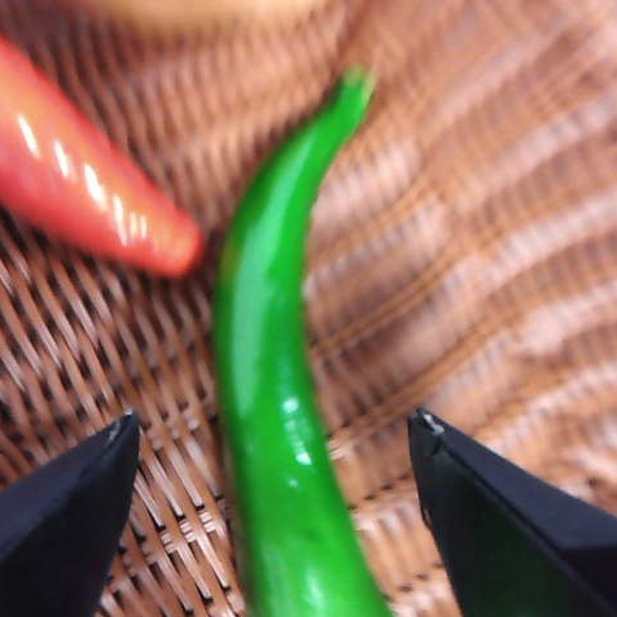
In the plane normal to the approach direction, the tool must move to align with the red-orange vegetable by 6 centimetres to the left and 6 centimetres up.
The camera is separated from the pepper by 14 centimetres.
